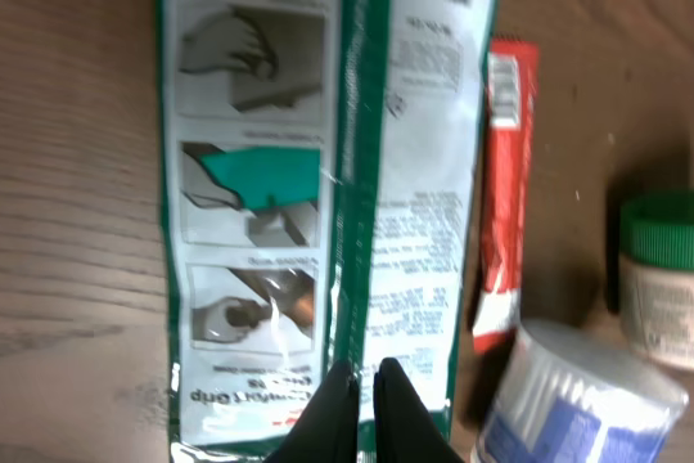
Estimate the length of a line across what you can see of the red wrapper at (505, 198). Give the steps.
Real size: about 15.3 cm
Opposite edges: (497, 342), (514, 42)
Size in the image = sqrt((514 - 497)^2 + (342 - 42)^2) = 300 px
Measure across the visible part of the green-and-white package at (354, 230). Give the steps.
Real size: about 12.9 cm
Opposite edges: (165, 230), (465, 230)
Size in the image = 465 - 165 = 300 px
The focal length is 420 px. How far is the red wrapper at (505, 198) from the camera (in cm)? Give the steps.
Depth = focal length * real size / size in the image = 420 * 15.3 / 300 = 21.4 cm
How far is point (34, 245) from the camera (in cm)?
15.4
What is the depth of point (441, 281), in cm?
20.0
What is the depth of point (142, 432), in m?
0.184
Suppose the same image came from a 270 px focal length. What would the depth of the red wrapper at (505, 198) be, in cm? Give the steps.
Depth = focal length * real size / size in the image = 270 * 15.3 / 300 = 13.8 cm
